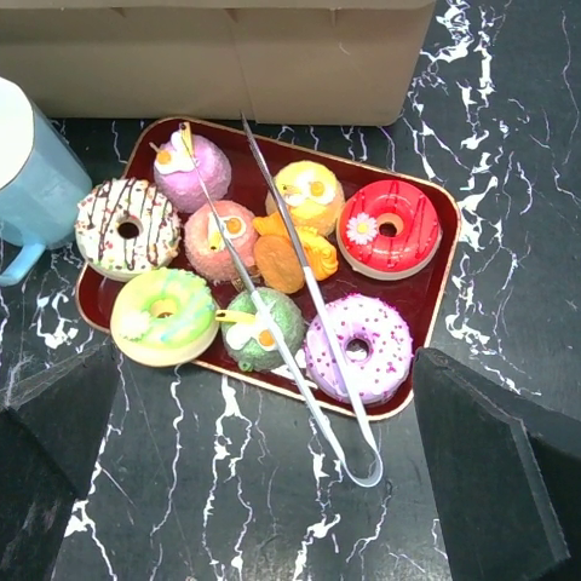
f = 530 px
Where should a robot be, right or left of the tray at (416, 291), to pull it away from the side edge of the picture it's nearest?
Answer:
left
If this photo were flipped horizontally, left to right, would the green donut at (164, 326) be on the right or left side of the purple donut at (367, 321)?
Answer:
right
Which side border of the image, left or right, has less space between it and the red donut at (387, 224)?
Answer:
right
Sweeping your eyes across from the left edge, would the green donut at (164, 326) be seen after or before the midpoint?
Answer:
before
